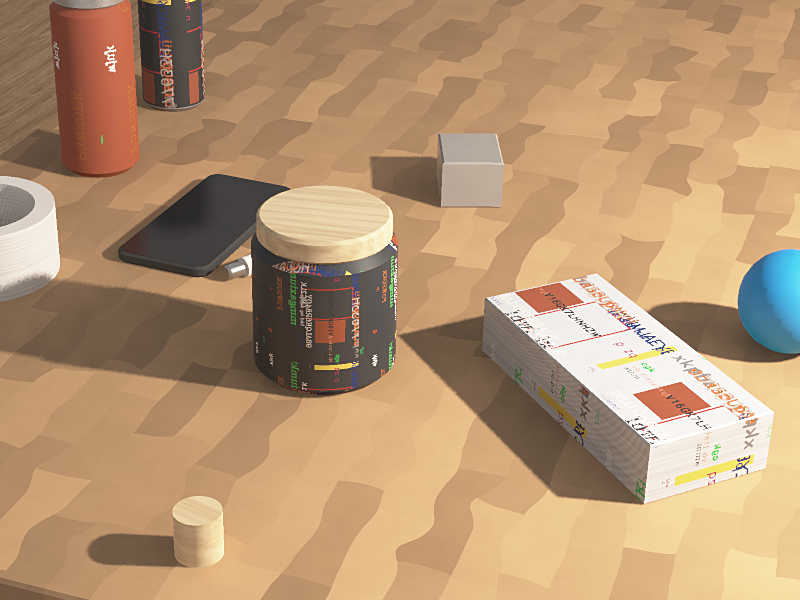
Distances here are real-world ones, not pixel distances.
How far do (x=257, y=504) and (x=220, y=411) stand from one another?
99 millimetres

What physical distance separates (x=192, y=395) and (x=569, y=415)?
22.8 cm

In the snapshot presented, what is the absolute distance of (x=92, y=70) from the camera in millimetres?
1229

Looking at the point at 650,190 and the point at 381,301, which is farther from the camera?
the point at 650,190

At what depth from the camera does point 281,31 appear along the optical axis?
5.203 feet

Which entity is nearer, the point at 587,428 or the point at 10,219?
the point at 587,428

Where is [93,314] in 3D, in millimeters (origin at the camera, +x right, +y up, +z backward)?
(-202, -10, -1086)

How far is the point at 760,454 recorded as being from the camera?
3.067 ft

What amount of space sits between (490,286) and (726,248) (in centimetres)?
18.7

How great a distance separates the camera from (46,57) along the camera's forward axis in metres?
3.671

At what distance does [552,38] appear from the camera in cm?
158.5

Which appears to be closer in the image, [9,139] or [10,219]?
[10,219]

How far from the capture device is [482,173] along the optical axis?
4.034ft

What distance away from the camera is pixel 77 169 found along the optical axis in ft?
4.170

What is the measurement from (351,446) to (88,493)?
0.501ft

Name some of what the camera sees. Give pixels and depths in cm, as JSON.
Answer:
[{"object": "box", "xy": [626, 387], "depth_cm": 94.3}, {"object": "jar", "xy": [324, 289], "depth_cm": 96.2}]

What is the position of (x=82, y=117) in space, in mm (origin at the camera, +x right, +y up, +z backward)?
(-241, 139, -1248)

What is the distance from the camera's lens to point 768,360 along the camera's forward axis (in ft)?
3.451
